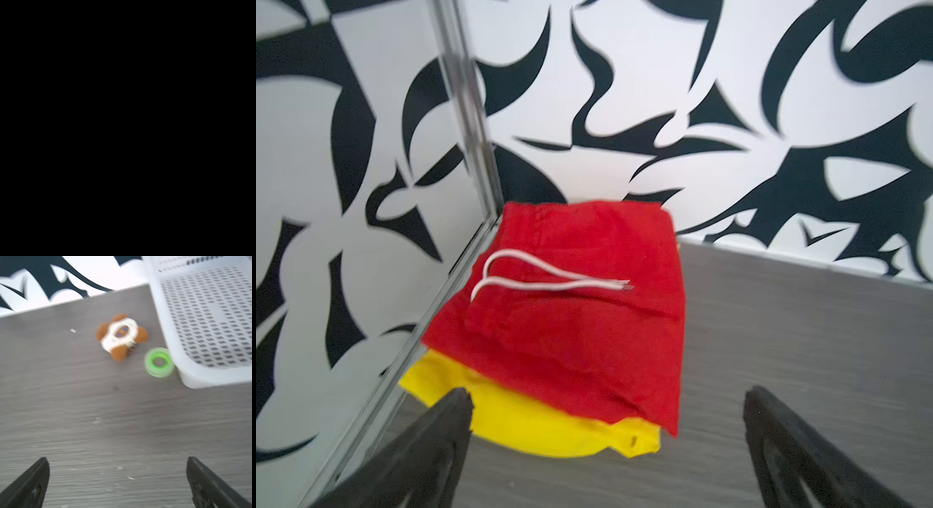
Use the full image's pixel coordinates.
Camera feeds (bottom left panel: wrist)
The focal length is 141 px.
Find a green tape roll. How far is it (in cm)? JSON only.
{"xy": [159, 362], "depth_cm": 24.9}
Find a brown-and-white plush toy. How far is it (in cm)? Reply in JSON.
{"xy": [122, 334], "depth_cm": 25.3}
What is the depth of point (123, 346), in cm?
24.7
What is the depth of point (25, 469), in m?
0.224
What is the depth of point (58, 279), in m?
0.368
